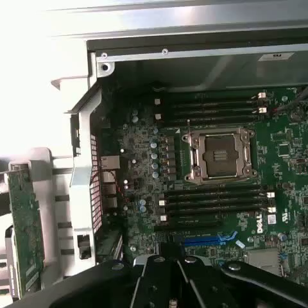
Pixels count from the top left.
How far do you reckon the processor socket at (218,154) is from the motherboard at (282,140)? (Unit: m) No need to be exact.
0.10 m.
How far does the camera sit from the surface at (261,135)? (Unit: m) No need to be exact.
0.36 m.
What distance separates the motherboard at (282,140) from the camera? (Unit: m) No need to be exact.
0.36 m.
